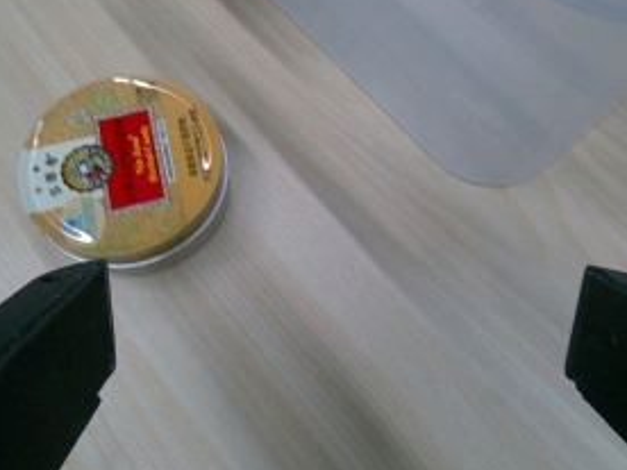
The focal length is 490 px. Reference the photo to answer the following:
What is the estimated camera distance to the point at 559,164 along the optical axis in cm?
19.8

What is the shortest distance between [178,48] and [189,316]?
0.12 metres

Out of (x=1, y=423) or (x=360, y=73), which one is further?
(x=360, y=73)

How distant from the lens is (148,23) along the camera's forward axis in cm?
21.2

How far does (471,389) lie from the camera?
16.7 centimetres

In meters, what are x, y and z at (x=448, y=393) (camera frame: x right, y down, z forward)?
(0.045, 0.053, 0.166)

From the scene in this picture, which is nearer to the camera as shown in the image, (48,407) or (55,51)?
(48,407)

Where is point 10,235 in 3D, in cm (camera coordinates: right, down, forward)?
(-11.3, 0.0, 17.7)

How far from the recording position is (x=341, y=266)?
179mm

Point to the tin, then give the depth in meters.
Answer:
(123,171), 0.164 meters

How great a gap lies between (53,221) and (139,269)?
0.03 meters

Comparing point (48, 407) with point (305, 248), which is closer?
point (48, 407)

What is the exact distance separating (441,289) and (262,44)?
126 millimetres

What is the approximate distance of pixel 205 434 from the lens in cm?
15.8

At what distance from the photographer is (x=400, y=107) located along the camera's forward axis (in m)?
0.20

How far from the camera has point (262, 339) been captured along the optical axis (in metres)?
0.17

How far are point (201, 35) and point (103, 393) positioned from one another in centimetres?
15.0

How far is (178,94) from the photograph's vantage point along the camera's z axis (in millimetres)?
175
